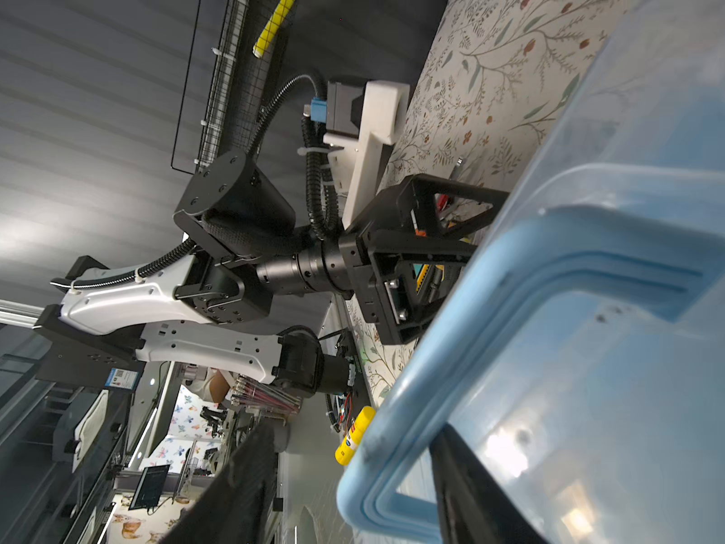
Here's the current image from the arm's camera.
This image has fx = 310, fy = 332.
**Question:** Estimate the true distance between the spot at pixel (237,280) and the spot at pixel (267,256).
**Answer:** Roughly 4.8 centimetres in a straight line.

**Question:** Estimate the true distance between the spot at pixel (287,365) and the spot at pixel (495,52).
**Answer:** Roughly 50.8 centimetres in a straight line.

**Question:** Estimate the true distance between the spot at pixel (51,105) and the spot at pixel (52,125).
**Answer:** Roughly 3.5 centimetres in a straight line.

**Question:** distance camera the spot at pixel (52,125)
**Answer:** That's 56.1 centimetres.

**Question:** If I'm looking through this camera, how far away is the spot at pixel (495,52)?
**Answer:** That's 39.4 centimetres.

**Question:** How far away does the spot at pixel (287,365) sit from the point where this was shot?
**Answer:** Roughly 48.5 centimetres.

